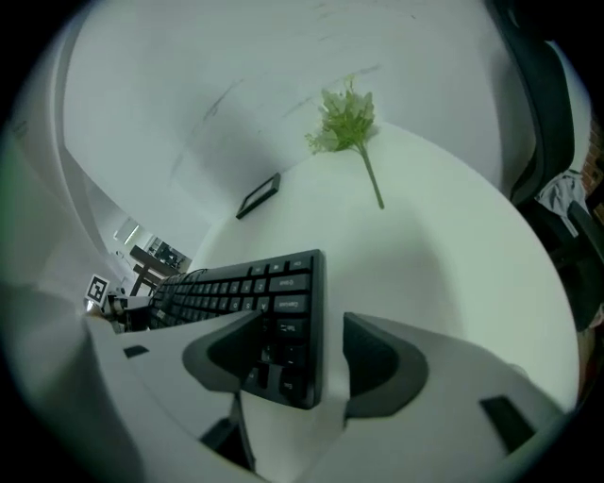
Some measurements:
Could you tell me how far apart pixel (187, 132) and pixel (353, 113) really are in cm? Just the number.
49

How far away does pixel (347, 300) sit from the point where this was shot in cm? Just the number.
12

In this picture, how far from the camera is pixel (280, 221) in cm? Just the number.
26

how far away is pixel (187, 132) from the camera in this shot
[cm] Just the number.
31

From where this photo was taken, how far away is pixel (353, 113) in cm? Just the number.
22

